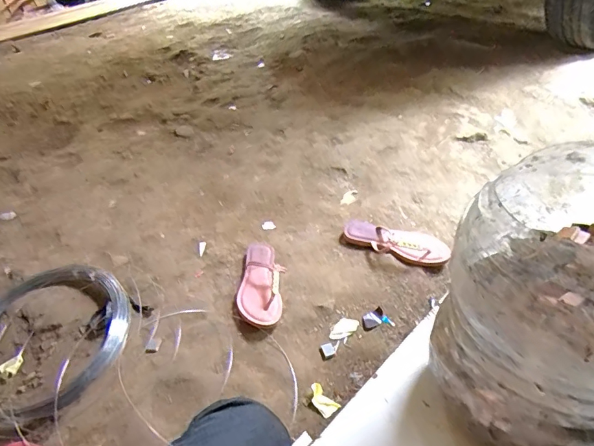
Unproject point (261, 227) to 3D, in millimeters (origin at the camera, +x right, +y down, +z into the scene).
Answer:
(-87, 10, 1046)

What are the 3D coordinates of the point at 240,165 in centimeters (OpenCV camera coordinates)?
(-15.4, -15.5, 117.9)

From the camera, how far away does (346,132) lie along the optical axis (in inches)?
49.76

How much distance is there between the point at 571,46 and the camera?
5.096ft

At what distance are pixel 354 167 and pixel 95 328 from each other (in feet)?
2.416

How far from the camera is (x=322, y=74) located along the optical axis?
144.0cm

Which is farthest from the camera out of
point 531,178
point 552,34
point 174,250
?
point 552,34

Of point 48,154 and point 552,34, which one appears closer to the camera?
point 48,154

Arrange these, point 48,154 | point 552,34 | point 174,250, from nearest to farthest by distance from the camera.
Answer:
point 174,250 < point 48,154 < point 552,34

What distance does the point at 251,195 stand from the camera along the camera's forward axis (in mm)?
1138

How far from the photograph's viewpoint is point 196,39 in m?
1.961

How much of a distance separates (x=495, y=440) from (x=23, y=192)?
1.253m

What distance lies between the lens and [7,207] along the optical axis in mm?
1168

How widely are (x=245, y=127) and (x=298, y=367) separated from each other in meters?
0.842

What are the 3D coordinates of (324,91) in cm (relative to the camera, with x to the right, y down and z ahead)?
(8.5, -42.0, 140.3)

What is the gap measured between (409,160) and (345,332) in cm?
55.6

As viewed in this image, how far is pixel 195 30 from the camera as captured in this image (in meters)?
1.985

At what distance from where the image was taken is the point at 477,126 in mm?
1284

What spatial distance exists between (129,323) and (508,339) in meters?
0.699

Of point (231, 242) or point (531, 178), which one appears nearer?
point (531, 178)

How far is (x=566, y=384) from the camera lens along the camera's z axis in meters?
0.425

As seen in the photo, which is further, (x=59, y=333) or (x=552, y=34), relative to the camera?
(x=552, y=34)

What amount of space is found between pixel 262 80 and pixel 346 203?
66.0 cm
